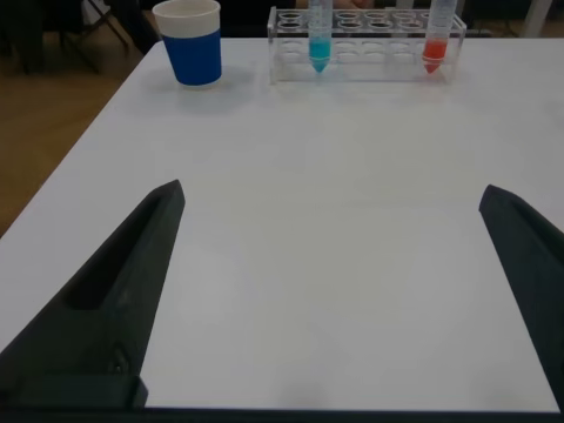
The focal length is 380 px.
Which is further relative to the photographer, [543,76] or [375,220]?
[543,76]

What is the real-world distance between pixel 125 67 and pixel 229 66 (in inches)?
81.80

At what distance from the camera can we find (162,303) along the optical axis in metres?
0.26

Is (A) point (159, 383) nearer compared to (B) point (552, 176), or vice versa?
(A) point (159, 383)

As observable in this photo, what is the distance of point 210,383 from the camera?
222mm

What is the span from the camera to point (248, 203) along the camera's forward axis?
1.088 feet

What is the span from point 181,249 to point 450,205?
0.746 ft

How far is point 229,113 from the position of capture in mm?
444

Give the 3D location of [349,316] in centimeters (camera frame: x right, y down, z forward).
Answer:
(4.5, 7.0, 24.9)

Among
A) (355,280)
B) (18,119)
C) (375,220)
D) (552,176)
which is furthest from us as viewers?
(18,119)

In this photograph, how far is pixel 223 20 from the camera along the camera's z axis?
82.9 cm

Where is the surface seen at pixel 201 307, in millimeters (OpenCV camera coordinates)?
(-54, 65, 259)

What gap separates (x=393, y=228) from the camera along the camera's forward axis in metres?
0.30

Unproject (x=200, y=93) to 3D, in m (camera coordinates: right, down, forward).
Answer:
(-0.102, -0.148, 0.480)

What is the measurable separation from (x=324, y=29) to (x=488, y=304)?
1.202 ft

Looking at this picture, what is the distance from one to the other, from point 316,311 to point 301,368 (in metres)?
0.04

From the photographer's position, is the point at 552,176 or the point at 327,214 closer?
the point at 327,214

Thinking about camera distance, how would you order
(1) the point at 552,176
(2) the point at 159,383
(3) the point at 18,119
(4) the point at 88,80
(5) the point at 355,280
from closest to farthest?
(2) the point at 159,383 → (5) the point at 355,280 → (1) the point at 552,176 → (3) the point at 18,119 → (4) the point at 88,80

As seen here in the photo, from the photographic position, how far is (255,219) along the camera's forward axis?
0.32 metres

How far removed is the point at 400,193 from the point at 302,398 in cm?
19.6

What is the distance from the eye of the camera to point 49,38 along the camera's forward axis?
2698 millimetres

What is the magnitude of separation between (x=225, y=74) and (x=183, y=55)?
0.07m

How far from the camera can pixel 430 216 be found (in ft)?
1.03
